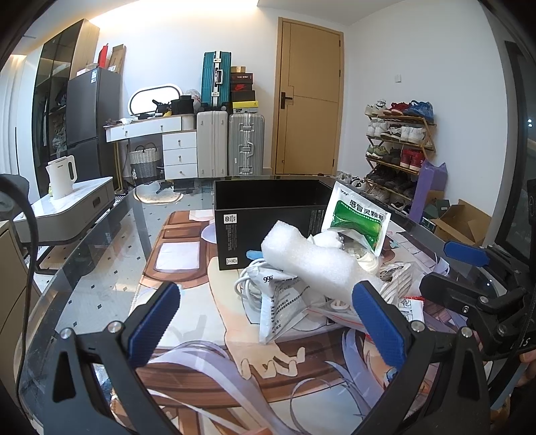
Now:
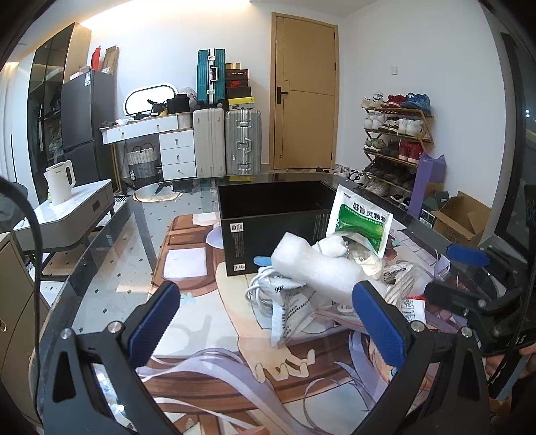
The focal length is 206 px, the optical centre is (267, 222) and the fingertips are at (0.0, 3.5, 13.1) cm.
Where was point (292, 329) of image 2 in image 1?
[282, 325]
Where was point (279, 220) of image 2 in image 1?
[274, 215]
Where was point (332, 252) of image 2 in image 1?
[326, 243]
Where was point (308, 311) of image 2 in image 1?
[300, 307]
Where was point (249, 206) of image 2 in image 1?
[244, 201]
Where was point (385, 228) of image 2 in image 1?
[382, 227]
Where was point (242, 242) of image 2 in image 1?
[235, 235]
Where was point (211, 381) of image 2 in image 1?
[193, 374]
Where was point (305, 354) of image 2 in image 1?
[295, 352]
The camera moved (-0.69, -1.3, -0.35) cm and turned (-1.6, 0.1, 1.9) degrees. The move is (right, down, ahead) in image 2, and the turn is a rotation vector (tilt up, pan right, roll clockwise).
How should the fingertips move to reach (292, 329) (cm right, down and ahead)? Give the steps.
Match in image 1: (282, 325)
Lens distortion: too large to triangulate
Depth ≈ 16.0 cm
Right of the camera ≈ 2.2 cm
Down from the camera ≈ 9.2 cm
Offset = (right, down, depth) - fingertips = (2.2, 9.2, 16.0) - (0.0, 3.5, 13.1) = (2.2, 5.7, 2.9) cm
Is that point where the fingertips would close? no
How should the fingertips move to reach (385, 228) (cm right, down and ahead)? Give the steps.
Match in image 1: (382, 227)
Lens distortion: too large to triangulate
Depth ≈ 22.5 cm
Right of the camera ≈ 14.6 cm
Down from the camera ≈ 0.8 cm
Offset = (right, down, depth) - fingertips = (14.6, 0.8, 22.5) - (0.0, 3.5, 13.1) = (14.6, -2.7, 9.4) cm
Is that point where the fingertips would close? no
